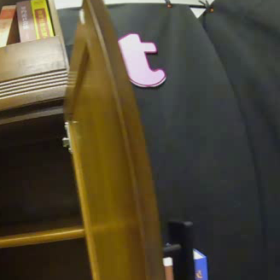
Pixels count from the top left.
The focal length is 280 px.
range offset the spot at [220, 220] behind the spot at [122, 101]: 74.7cm
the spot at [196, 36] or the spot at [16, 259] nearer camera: The spot at [16, 259]
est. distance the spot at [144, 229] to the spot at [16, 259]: 75.6cm
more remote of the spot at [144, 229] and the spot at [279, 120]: The spot at [279, 120]
